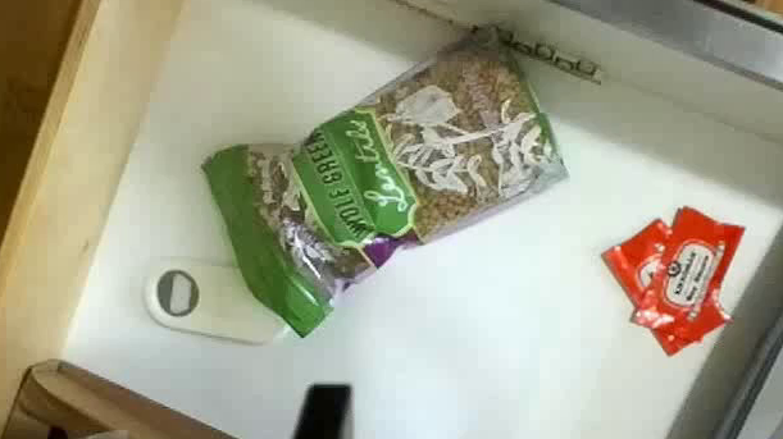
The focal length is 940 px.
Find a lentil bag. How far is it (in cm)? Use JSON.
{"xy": [436, 152], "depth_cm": 54.8}
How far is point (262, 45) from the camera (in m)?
0.604
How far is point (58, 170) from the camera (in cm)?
55.4
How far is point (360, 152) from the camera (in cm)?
55.5
